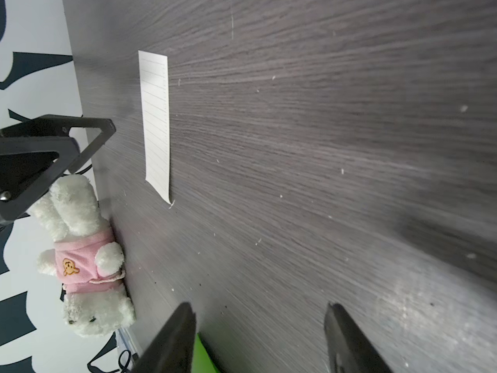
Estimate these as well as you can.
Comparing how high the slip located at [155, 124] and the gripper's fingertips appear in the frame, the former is higher.
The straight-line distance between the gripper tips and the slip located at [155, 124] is 0.236m.
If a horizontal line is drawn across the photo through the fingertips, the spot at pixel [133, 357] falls below it.
